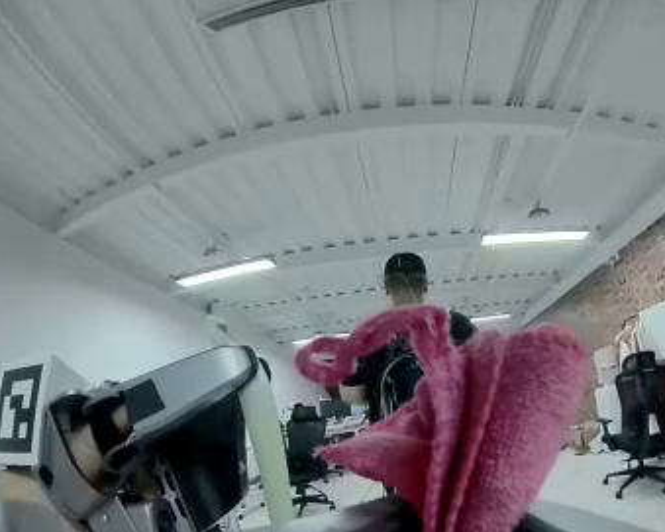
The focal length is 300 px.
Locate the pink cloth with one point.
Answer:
(469, 452)

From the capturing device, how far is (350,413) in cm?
521.3

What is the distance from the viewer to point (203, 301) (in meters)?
4.914

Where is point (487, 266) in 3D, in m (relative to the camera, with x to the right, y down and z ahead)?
(2.243, -0.084, 4.036)

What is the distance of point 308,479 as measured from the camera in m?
2.585

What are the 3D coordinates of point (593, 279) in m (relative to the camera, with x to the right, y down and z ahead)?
(3.343, -0.014, 2.917)

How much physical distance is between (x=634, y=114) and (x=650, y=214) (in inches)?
45.31

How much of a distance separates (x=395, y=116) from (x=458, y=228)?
5.673 feet

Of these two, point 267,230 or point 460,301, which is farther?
point 460,301

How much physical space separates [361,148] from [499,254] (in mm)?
2529

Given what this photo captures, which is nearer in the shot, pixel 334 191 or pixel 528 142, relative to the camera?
pixel 528 142

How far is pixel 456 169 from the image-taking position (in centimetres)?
246.0

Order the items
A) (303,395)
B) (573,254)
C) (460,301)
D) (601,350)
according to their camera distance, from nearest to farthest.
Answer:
(601,350), (573,254), (460,301), (303,395)

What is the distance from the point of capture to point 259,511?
281.3cm

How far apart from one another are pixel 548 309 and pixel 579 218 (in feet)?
7.686

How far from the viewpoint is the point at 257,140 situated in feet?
7.272

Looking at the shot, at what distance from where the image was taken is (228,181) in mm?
2716

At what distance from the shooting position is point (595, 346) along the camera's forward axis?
2.769m
